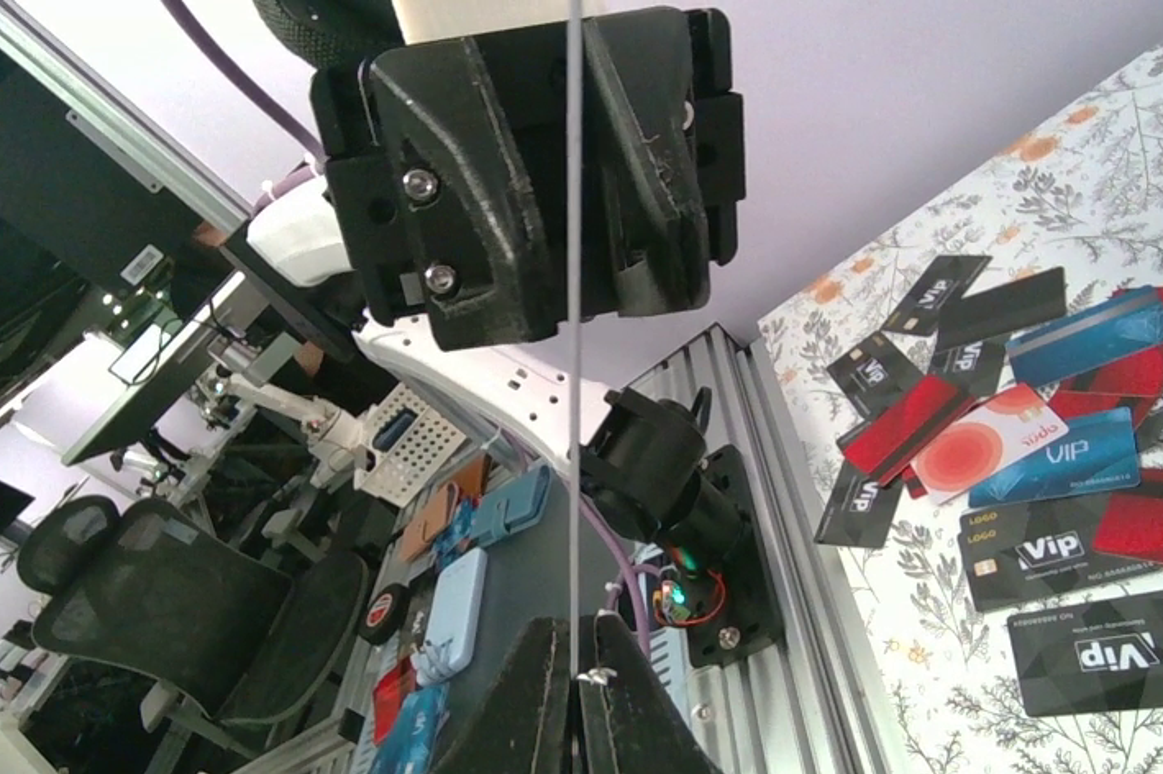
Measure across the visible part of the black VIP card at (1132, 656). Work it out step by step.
True size ≈ 5.0 cm
Endpoints: (1123, 597), (1141, 707)
Apparent size = √((1141 - 1123)² + (707 - 597)²) = 111 px
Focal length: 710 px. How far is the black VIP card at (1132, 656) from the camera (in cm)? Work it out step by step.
Depth = focal length × true size / apparent size = 710 × 5.0 / 111 = 32.0 cm
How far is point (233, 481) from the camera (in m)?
3.340
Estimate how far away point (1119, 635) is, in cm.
32.6
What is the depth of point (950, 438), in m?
0.465
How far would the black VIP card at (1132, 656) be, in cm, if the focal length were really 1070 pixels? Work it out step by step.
Depth = focal length × true size / apparent size = 1070 × 5.0 / 111 = 48.2 cm
